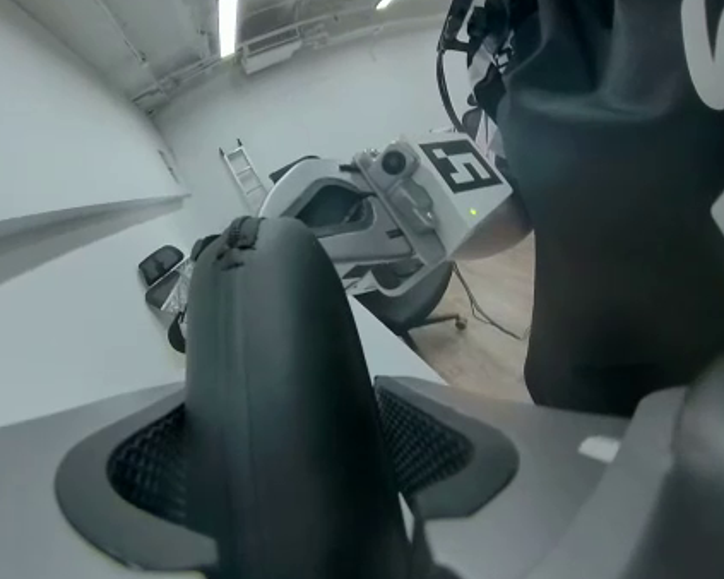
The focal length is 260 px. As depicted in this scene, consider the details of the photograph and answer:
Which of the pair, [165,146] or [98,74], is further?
[165,146]

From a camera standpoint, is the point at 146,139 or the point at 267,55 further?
the point at 267,55

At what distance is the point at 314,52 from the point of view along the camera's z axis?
3704 mm

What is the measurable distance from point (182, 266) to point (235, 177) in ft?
9.903

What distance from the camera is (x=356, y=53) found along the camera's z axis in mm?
4054

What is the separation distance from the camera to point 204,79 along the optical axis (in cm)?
300.3

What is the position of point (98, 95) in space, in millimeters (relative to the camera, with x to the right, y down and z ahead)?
(-2310, -1776, 1162)

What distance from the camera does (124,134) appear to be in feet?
5.009

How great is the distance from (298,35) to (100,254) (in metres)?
4.700

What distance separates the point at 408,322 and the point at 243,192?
12.635 feet

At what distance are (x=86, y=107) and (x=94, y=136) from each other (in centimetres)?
34.5

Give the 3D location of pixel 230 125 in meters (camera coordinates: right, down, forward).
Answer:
(-2.148, -2.817, 3.490)

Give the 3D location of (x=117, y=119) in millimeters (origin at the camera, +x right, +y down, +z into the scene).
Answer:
(-2317, -1668, 1463)

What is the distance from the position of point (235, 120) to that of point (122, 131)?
2.443 meters

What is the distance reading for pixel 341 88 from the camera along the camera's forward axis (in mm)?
4157

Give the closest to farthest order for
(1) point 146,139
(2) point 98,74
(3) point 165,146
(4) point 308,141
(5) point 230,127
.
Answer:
(2) point 98,74
(1) point 146,139
(3) point 165,146
(5) point 230,127
(4) point 308,141

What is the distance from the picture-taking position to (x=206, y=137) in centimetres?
335.8

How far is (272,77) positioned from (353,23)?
1.952 meters

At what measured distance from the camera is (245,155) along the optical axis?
3757mm

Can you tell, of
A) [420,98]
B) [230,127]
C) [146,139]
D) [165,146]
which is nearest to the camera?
[146,139]

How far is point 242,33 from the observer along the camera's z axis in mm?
2509

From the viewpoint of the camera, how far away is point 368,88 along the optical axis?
14.378 ft

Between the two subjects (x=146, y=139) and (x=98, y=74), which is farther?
(x=146, y=139)
